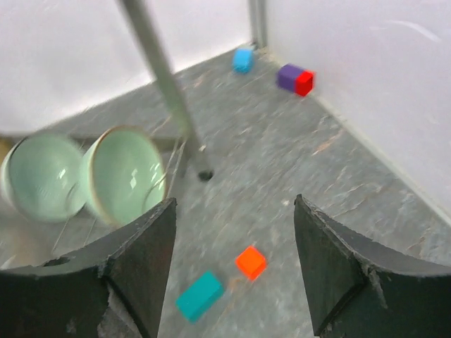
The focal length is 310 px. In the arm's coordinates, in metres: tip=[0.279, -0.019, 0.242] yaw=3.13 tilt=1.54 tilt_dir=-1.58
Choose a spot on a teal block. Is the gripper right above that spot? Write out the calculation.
Teal block: at (196, 299)
Going straight down, the gripper lands at: (266, 313)
Gap right in the image ~ -0.073 m
Gap up in the image ~ 0.011 m
Image right, in the arm's axes = (cos(yaw), sin(yaw)) = (cos(3.13), sin(3.13)) = (-1.000, 0.012)
Image up, in the arm's axes = (-sin(yaw), cos(yaw)) = (-0.012, -1.000)
Move = gap right * image right + gap up * image up = -0.073 * (-1.000, 0.012) + 0.011 * (-0.012, -1.000) = (0.073, -0.012) m
New position = tip + move = (0.279, -0.019) + (0.073, -0.012) = (0.352, -0.031) m
Length of the move = sqrt(0.073**2 + (-0.012)**2) = 0.074 m
Lined up (within 0.02 m)? 0.074 >= 0.02, so no
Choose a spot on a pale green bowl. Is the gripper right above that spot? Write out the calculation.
Pale green bowl: at (122, 170)
Going straight down, the gripper lands at: (266, 313)
Gap right in the image ~ -0.158 m
Gap up in the image ~ 0.142 m
Image right, in the arm's axes = (cos(yaw), sin(yaw)) = (cos(3.13), sin(3.13)) = (-1.000, 0.012)
Image up, in the arm's axes = (-sin(yaw), cos(yaw)) = (-0.012, -1.000)
Move = gap right * image right + gap up * image up = -0.158 * (-1.000, 0.012) + 0.142 * (-0.012, -1.000) = (0.156, -0.144) m
New position = tip + move = (0.279, -0.019) + (0.156, -0.144) = (0.435, -0.163) m
Length of the move = sqrt(0.156**2 + (-0.144)**2) = 0.212 m
Lined up (within 0.02 m)? 0.212 >= 0.02, so no
